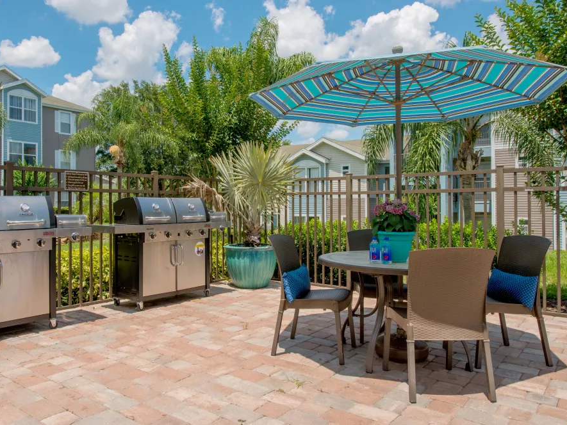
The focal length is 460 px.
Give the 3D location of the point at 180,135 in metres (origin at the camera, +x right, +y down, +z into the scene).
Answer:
(-1.94, -1.45, 8.53)

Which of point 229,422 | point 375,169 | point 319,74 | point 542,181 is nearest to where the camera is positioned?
point 229,422

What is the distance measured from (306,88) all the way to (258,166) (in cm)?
237

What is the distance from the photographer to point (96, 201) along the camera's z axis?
54.9 ft

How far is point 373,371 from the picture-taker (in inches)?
134

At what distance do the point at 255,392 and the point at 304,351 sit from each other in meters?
0.94

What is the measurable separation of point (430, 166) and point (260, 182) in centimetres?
656

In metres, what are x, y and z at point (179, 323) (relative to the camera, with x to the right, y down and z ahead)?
(-1.08, 1.14, 4.69)

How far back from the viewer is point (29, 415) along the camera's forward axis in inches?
99.4

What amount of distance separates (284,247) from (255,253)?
2789 millimetres

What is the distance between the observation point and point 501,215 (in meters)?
5.48

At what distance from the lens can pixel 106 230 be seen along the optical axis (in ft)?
16.2

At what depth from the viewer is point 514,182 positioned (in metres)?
5.47

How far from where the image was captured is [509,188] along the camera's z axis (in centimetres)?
534

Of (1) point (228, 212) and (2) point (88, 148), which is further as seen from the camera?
(2) point (88, 148)

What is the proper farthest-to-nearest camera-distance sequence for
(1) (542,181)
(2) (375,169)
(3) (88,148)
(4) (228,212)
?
(3) (88,148) > (2) (375,169) > (4) (228,212) > (1) (542,181)

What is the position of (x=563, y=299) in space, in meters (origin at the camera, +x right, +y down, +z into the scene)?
(3.67, 1.14, 6.35)

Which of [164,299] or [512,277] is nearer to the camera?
[512,277]

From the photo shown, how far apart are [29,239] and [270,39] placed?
1626 centimetres

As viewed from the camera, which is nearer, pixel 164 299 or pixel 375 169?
pixel 164 299

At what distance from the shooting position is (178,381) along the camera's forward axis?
312cm

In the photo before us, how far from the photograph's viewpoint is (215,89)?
28.7 feet

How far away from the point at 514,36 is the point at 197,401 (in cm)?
553
